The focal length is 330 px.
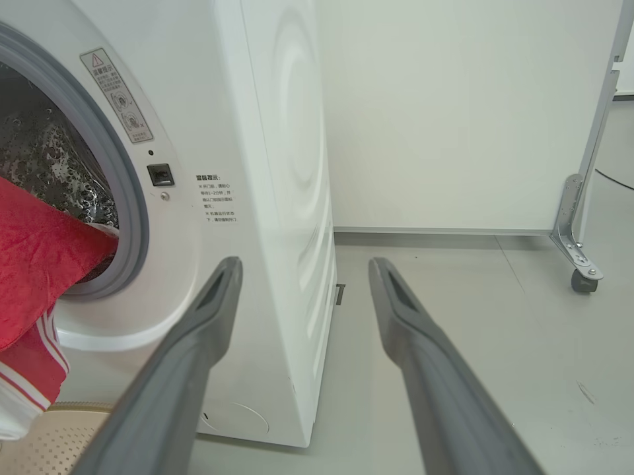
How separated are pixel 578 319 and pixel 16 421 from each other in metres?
0.932

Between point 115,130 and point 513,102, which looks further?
point 513,102

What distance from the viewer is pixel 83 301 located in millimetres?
393

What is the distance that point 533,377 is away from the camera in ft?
1.934

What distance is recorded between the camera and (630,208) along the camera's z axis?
112.1 cm

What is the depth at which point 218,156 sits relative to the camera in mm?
262

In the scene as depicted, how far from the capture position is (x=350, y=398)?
22.75 inches

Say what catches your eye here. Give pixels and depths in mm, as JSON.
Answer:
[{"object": "wheeled white partition", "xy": [582, 278], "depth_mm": 752}]

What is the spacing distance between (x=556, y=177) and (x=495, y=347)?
456 millimetres

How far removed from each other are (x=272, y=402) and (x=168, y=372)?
1.349 feet

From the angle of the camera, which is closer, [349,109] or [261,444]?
[261,444]

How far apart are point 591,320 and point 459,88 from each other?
1.877 feet

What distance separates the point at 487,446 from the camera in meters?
0.055

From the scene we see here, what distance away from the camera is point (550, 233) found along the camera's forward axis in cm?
89.2

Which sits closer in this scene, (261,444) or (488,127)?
(261,444)

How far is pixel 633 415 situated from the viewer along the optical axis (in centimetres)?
50.9

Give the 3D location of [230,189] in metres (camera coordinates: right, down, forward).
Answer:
(-0.075, -0.041, 0.274)

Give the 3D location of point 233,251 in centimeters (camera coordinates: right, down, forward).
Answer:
(-8.1, 1.3, 30.2)
